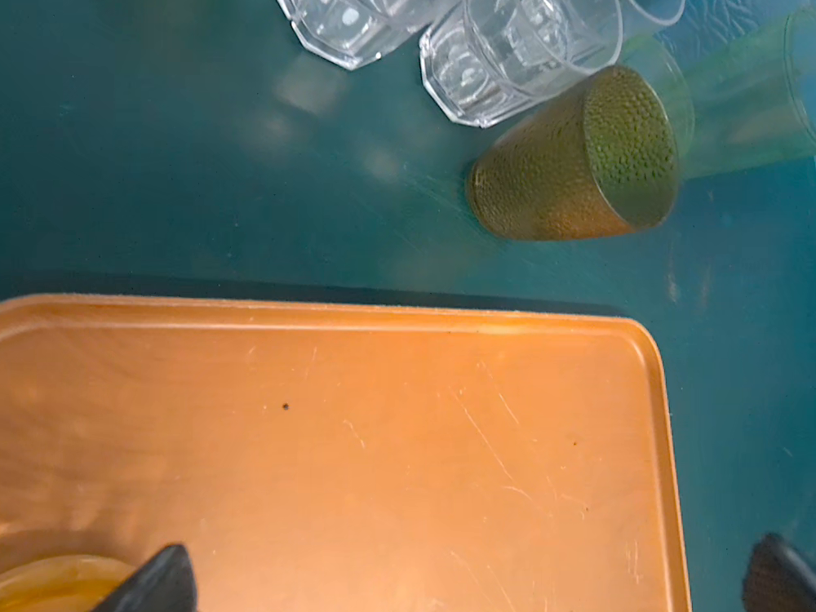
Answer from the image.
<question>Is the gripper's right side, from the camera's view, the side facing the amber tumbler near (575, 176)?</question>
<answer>yes</answer>
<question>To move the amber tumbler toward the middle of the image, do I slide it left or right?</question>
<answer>left</answer>
